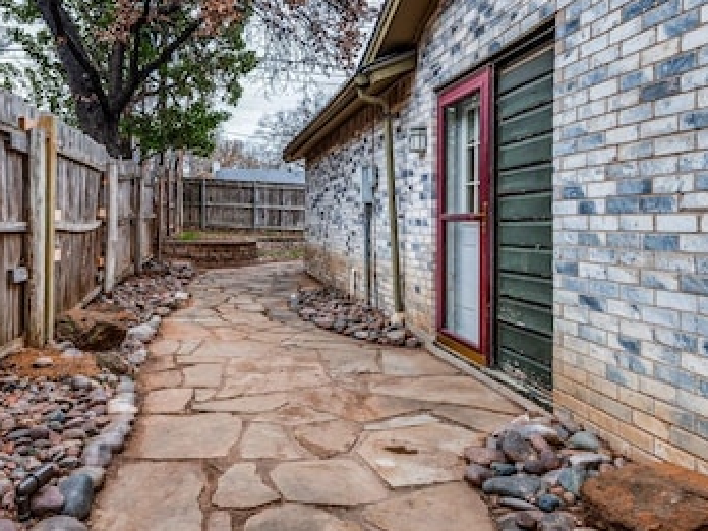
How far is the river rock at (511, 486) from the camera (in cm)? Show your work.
Edge pixels: (484, 481), (540, 489)
Real size ≈ 22.0 cm
Size in the image = √((540 - 484)² + (489 - 481)²) = 57 px
Focal length ≈ 610 px
Distance = focal length × real size / size in the image = 610 × 22.0 / 57 = 235.4 cm
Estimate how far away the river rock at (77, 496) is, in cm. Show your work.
Edge pixels: (82, 467), (82, 519)
Real size ≈ 18.8 cm
Size in the image = 519 - 467 = 52 px
Distance = focal length × real size / size in the image = 610 × 18.8 / 52 = 220.5 cm
